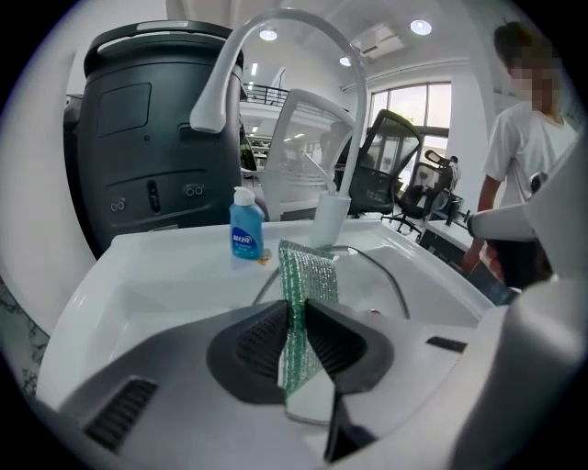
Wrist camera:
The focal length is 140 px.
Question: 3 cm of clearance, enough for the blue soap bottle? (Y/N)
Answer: N

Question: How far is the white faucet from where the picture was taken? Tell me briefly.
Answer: Looking through the camera, the white faucet is about 22.7 cm away.

